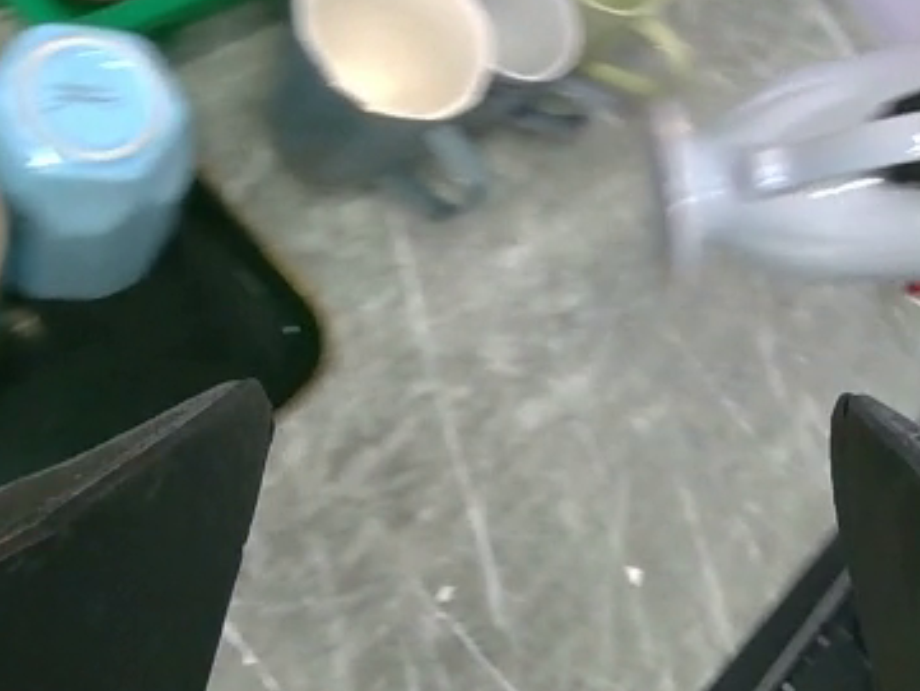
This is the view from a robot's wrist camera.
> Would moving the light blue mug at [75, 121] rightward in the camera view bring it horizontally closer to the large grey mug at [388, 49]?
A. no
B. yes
B
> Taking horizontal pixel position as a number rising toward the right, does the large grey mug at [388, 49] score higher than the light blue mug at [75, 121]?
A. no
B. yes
B
